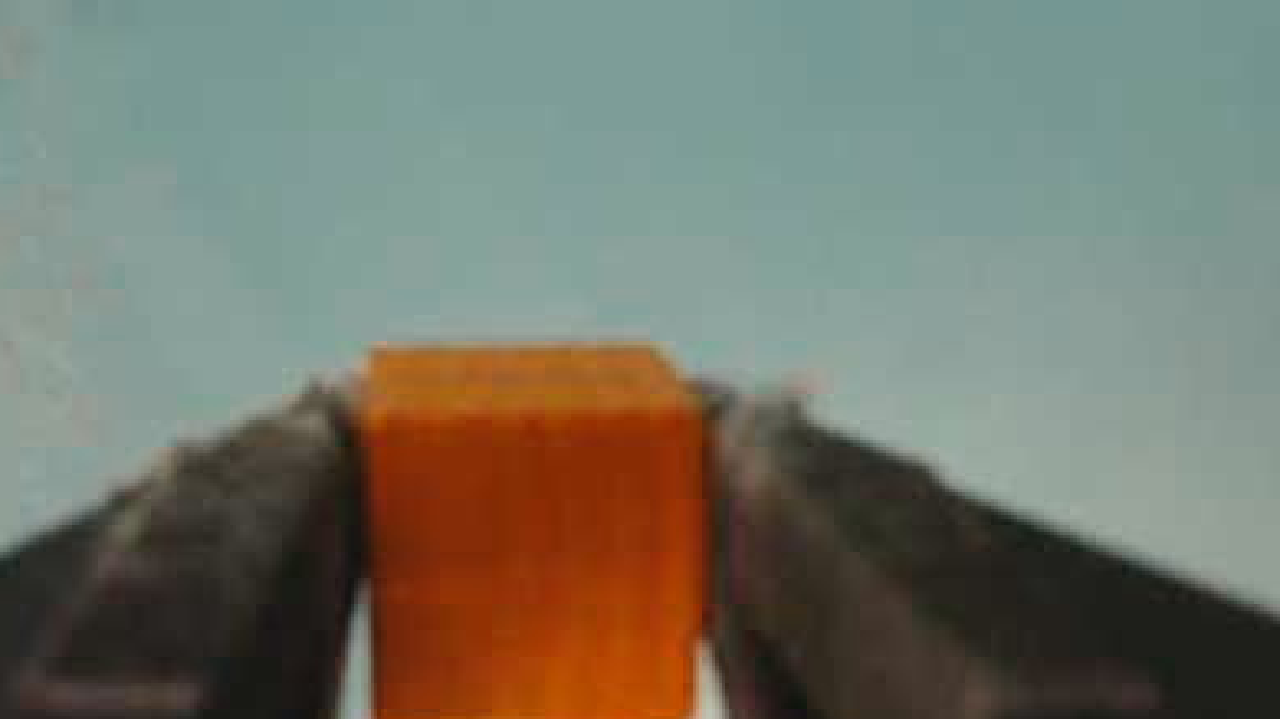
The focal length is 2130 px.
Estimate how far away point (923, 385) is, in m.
0.369
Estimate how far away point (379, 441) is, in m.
0.137
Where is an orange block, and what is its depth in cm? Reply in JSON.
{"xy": [533, 536], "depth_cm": 14.0}
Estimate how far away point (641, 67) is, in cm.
35.5
